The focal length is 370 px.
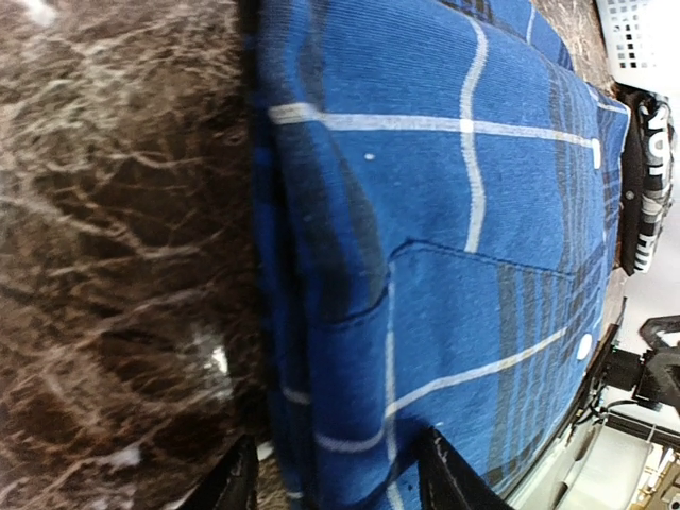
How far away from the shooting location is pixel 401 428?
8.2cm

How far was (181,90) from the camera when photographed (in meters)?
0.069

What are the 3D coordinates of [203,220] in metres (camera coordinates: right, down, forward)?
(-0.028, -0.008, 0.078)

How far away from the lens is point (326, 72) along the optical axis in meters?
0.068

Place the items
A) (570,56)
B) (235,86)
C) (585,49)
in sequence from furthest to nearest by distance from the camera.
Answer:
(585,49), (570,56), (235,86)

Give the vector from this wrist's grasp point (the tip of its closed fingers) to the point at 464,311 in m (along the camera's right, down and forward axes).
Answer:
(0.034, -0.039, 0.001)

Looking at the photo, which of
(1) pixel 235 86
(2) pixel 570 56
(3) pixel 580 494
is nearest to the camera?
(1) pixel 235 86

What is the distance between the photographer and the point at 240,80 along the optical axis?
76mm

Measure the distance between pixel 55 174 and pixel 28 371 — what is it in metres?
0.042

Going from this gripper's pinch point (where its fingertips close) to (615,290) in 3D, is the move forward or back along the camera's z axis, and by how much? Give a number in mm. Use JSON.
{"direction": "forward", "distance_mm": 347}

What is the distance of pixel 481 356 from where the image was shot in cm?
9.8

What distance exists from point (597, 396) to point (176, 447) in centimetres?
63.5

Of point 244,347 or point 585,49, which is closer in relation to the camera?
point 244,347

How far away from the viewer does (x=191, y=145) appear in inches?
2.86

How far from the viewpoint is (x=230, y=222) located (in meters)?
0.081

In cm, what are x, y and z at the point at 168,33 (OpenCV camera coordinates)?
(-3.5, -4.8, 6.4)

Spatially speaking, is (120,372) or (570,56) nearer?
(120,372)

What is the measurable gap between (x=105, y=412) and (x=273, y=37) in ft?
0.299

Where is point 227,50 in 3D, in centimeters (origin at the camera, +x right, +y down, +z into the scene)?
(-2.4, -4.7, 7.3)

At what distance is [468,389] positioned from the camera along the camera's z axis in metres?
0.096

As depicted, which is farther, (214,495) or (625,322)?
(625,322)

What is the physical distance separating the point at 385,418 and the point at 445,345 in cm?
2.6

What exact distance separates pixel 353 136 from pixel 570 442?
0.617 meters

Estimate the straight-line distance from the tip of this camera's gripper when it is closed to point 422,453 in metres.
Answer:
0.023

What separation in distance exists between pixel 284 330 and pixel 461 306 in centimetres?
4.8

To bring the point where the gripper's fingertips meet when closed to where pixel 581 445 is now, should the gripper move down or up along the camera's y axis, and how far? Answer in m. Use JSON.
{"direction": "down", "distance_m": 0.374}

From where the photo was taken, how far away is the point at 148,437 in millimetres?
76
